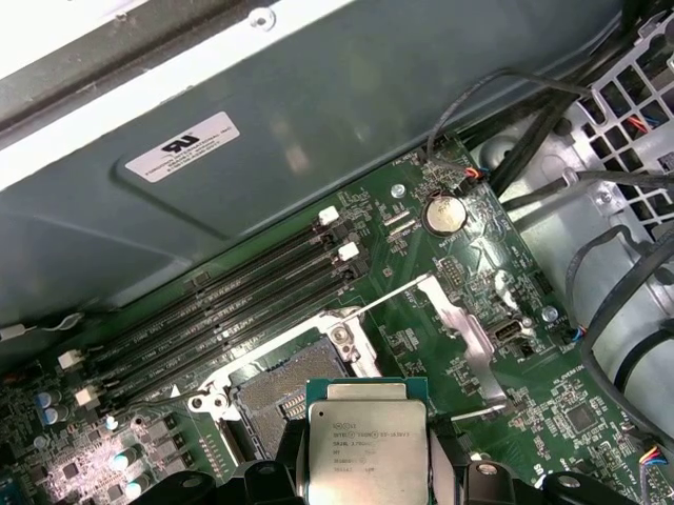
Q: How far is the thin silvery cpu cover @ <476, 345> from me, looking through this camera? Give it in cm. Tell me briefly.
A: The distance from the camera to the thin silvery cpu cover @ <476, 345> is 21.2 centimetres.
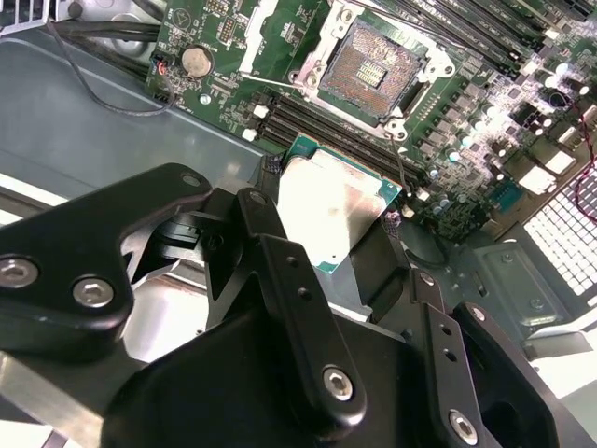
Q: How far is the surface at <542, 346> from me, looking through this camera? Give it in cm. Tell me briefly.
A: The distance from the camera to the surface at <542, 346> is 21.6 centimetres.
